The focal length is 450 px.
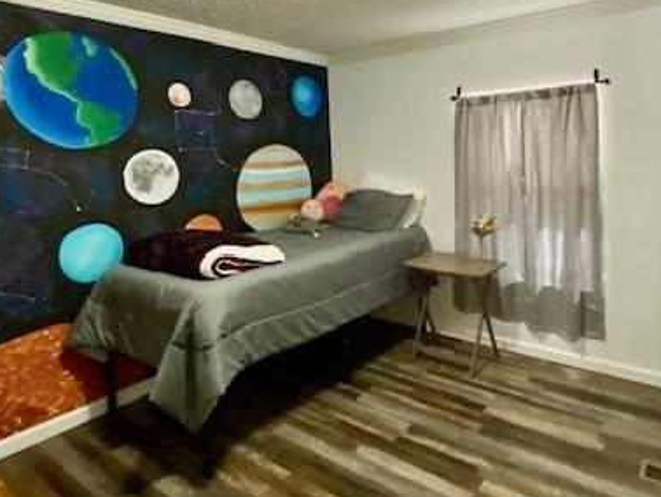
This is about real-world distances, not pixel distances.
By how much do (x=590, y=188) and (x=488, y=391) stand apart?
1.37 metres

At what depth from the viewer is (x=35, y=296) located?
2.64 m

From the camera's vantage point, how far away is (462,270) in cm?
279

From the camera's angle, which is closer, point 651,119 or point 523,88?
point 651,119

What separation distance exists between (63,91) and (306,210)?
166cm

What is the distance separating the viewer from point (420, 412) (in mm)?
2610

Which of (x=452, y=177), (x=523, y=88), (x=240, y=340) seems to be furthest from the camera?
(x=452, y=177)

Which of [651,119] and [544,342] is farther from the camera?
[544,342]

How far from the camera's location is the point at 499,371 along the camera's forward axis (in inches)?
115

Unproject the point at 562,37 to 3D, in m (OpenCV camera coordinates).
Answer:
(1.47, -1.33, 2.52)

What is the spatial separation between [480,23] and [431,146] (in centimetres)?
94

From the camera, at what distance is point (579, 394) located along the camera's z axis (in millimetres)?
2581

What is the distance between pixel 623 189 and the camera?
2.47 metres

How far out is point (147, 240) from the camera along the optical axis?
2.65 m

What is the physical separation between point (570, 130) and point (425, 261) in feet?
4.17

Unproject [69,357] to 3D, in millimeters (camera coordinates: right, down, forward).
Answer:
(-1357, 547, 2805)

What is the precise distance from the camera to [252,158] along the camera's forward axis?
346cm

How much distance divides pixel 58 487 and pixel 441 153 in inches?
110

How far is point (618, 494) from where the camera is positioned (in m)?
1.87

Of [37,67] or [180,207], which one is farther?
[180,207]

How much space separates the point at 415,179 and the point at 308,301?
4.79 ft

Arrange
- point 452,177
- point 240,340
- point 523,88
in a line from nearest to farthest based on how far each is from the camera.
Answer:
1. point 240,340
2. point 523,88
3. point 452,177

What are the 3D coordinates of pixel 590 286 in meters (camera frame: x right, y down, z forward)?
(1.64, 0.23, 2.69)
